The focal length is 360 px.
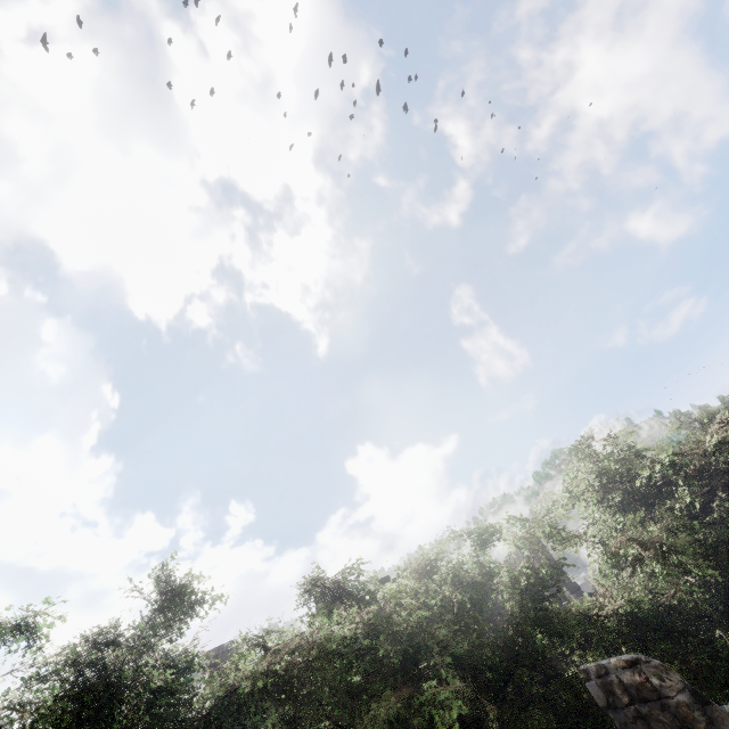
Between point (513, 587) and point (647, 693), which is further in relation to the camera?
point (513, 587)

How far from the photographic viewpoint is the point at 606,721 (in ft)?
29.7

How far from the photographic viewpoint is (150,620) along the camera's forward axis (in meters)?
6.70

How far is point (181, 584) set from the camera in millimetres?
7676

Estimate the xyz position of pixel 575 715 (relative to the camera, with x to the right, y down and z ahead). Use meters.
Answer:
(5.93, 9.86, 10.23)

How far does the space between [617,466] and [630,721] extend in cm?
999

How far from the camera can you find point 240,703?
711 cm

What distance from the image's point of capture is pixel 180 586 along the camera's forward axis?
7.69 m

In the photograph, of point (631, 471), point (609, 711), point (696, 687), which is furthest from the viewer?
point (631, 471)

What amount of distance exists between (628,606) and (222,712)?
12.0 m

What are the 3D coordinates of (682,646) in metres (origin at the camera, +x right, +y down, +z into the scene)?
(9.70, 8.59, 11.10)

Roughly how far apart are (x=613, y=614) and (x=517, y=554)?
15.2 meters

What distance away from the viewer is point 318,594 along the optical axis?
11.1 metres

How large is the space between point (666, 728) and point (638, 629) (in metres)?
10.1

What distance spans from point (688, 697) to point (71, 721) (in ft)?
28.6

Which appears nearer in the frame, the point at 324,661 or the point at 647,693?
the point at 647,693

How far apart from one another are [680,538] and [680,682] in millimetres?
6470

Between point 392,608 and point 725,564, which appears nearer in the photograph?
point 392,608

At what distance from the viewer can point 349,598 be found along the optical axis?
37.9 feet

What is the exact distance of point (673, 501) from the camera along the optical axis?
11.5 metres

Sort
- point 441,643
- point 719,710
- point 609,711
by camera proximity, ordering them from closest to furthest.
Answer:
point 719,710 → point 609,711 → point 441,643

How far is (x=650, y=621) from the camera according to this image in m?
12.8

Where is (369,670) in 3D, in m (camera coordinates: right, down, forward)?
(0.11, 6.74, 8.03)
